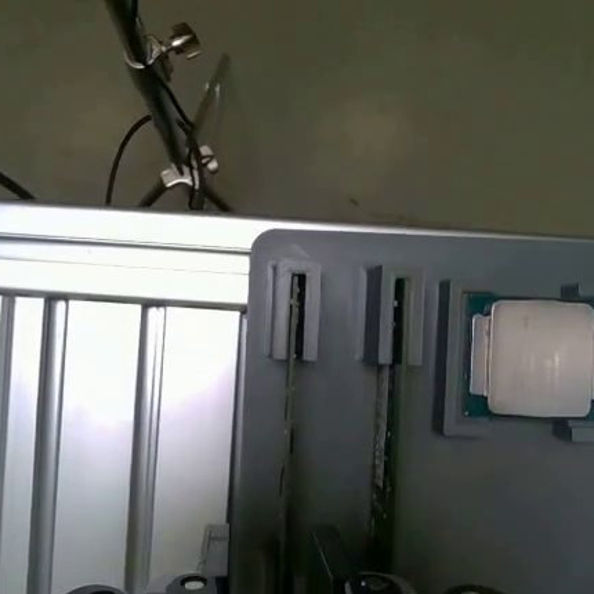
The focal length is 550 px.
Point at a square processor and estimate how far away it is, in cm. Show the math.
Position in the image: (538, 351)
Edges: (534, 417), (538, 301)
Size in the image = sqrt((538 - 534)^2 + (417 - 301)^2) = 116 px
Physical size ≈ 4.2 cm
Distance = focal length * physical size / size in the image = 550 * 4.2 / 116 = 19.9 cm
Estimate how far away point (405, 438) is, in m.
0.209
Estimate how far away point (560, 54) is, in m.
1.084
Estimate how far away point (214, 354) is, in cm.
21.9
